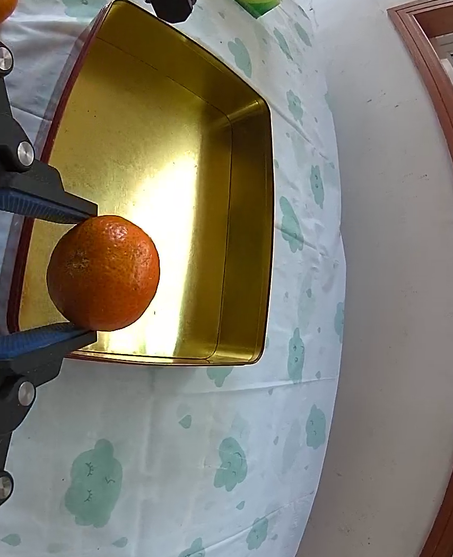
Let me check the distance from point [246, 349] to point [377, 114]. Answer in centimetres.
66.4 cm

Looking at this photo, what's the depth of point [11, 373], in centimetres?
6.5 cm

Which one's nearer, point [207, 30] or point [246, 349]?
point [246, 349]

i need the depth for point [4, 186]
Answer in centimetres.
6.3 cm

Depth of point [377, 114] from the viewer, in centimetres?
62.4 cm

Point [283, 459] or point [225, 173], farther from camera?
point [283, 459]

